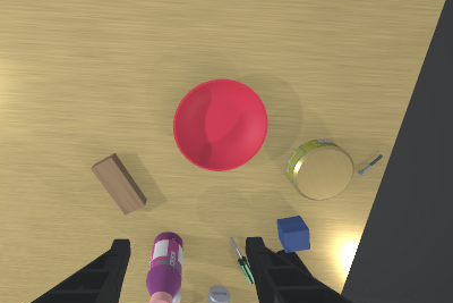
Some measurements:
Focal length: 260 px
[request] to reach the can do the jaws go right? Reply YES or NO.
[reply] YES
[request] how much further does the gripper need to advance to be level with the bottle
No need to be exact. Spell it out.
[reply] Seventeen centimetres
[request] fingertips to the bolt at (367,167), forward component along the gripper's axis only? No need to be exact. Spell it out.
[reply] Twenty-five centimetres
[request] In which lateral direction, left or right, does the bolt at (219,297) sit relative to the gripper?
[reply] Right
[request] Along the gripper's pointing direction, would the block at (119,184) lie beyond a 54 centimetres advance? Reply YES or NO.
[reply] NO
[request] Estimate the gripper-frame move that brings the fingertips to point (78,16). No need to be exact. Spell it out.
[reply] Thirteen centimetres to the left, then fourteen centimetres up, then twenty-six centimetres forward
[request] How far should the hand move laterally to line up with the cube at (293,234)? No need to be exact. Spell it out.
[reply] Sixteen centimetres to the right
